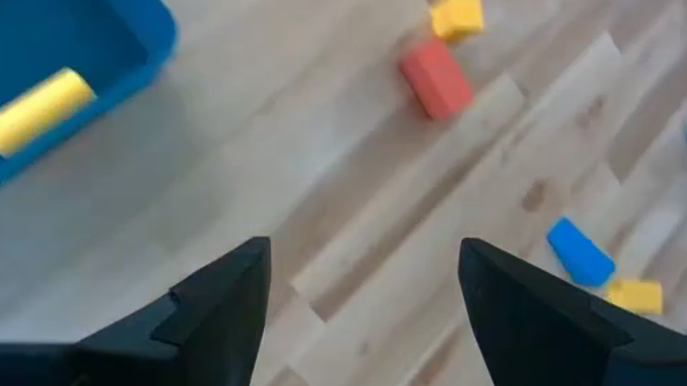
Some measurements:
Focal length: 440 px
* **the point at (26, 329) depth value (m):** 0.266
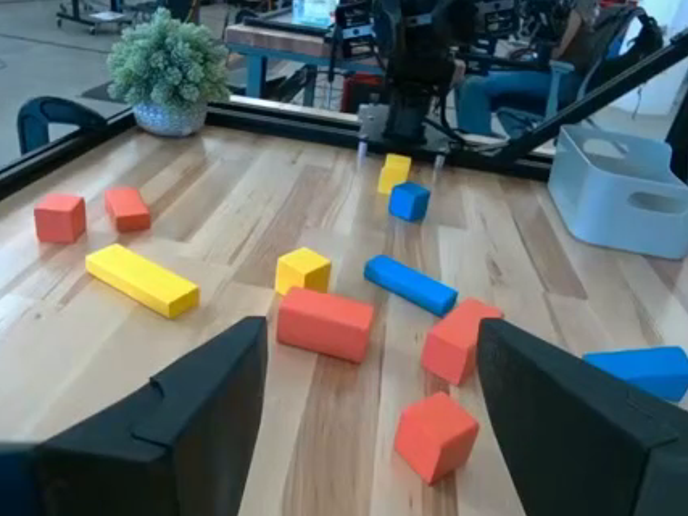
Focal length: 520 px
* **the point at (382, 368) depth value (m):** 0.351
